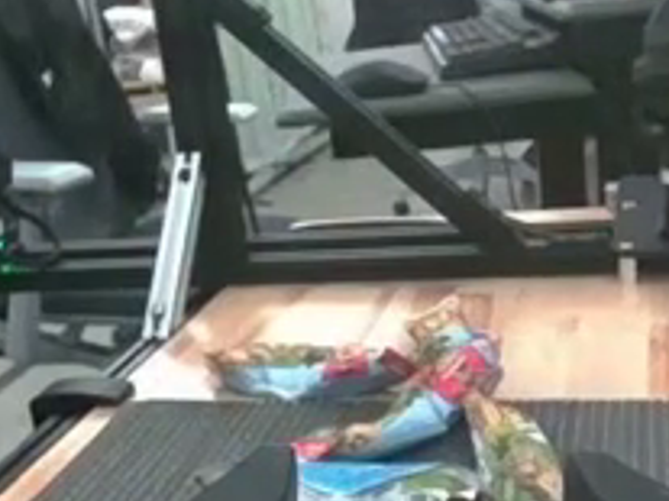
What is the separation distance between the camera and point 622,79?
4.157ft

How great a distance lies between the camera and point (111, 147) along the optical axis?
89.99 inches

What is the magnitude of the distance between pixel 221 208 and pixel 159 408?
0.252 metres

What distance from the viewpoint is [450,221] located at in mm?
796

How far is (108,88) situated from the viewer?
2311 mm

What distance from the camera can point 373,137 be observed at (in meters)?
0.800

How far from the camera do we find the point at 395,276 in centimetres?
81.5

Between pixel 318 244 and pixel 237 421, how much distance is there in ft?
0.959

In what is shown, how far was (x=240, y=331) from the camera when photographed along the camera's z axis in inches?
29.27

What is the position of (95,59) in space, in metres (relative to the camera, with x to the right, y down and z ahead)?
(-0.518, -0.411, 2.309)

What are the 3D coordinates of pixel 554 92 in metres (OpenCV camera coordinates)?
(0.258, -0.185, 1.254)

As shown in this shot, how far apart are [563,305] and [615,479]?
0.629 meters

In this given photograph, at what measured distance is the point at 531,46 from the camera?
4.305ft

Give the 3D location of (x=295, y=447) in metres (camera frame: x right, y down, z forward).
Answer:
(-0.020, 0.100, 0.532)

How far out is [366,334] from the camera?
704mm

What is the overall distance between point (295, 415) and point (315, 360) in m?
0.047

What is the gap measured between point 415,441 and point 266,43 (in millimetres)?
377
